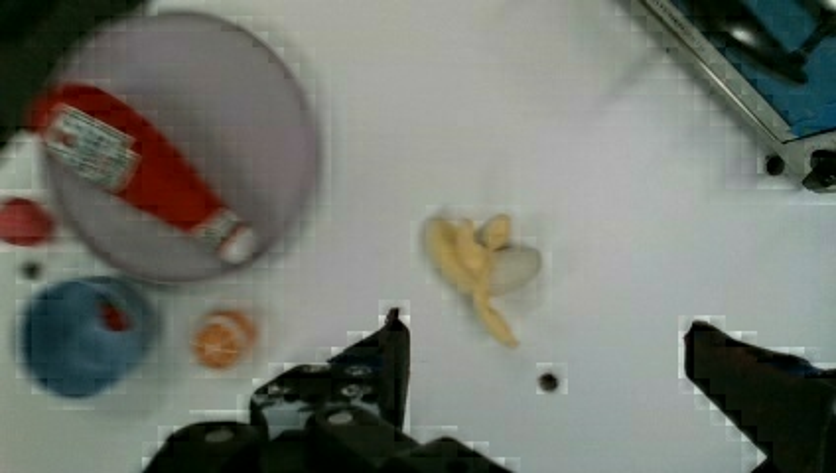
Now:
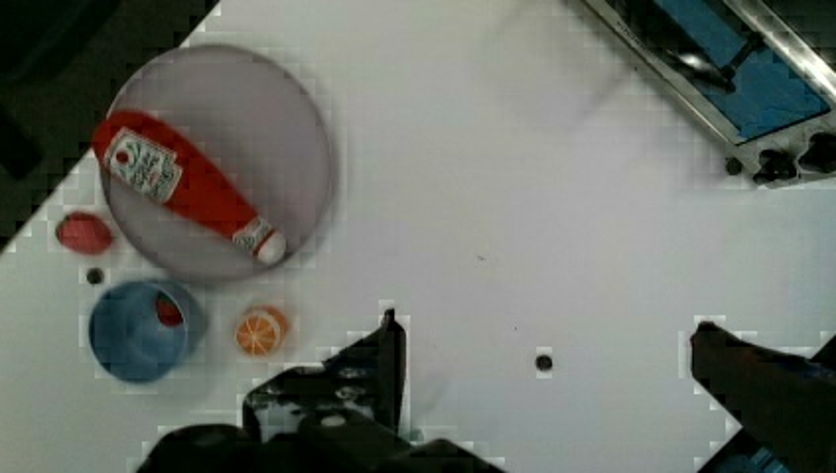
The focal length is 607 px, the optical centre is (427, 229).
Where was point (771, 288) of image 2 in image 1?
[819, 309]
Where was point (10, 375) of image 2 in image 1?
out of view
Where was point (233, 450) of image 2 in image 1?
on the gripper
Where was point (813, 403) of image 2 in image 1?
on the gripper
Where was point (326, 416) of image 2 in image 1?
on the gripper
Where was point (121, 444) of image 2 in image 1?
[54, 470]
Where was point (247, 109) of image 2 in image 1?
[217, 84]
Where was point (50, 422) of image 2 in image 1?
out of view
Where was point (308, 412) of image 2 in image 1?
on the gripper
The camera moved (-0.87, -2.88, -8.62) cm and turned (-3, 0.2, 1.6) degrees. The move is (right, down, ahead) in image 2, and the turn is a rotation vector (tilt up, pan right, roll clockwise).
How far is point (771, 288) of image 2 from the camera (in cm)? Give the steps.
In image 1: (819, 309)
Lens distortion: small
Corrected for the turn = (819, 309) rotated by (3, -0.2, -1.6) degrees = (816, 266)
Shift in x = 816 - 771 = 45 px
Pixels from centre = 816 - 427 = 389 px
Depth = (focal length * move right - pixels from centre * move ahead) / shift = (607 * (-0.87) - 389 * (-8.62)) / 45 = (-528.09 - (-3353.18)) / 45 = 2825.09 / 45 = 62.8 cm
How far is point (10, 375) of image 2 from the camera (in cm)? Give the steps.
In image 1: out of view, so can't triangulate
Depth ~ 62.0 cm
